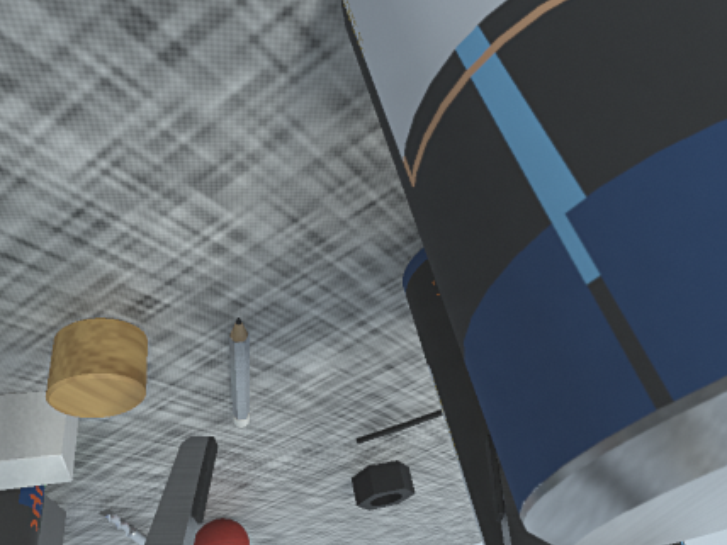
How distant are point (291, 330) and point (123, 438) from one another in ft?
0.386

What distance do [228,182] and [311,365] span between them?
12.3 cm

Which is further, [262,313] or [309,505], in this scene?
[309,505]

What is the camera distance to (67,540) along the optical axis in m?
0.388

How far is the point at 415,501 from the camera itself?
0.505 metres

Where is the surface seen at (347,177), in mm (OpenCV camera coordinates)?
(-5, -30, 177)

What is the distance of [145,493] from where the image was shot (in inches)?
13.79

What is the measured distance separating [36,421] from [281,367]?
100 mm

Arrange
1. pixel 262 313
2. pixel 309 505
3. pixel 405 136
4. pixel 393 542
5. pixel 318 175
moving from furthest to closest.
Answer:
pixel 393 542
pixel 309 505
pixel 262 313
pixel 318 175
pixel 405 136

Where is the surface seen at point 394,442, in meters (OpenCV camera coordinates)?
(0.021, 0.114, 0.374)

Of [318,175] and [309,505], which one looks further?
[309,505]

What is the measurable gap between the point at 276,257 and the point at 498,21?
140 mm

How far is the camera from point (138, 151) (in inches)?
6.08

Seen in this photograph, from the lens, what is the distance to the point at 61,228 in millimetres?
170

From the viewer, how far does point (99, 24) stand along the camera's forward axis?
0.414 feet

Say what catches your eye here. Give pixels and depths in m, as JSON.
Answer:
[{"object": "block", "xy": [24, 442], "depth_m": 0.222}, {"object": "can", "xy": [646, 197], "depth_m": 0.051}, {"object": "nut", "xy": [383, 484], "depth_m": 0.392}, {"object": "cylinder", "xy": [97, 369], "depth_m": 0.193}, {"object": "pencil", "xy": [240, 374], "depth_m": 0.245}]

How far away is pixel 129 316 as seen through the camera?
210 millimetres

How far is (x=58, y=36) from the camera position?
12.7cm
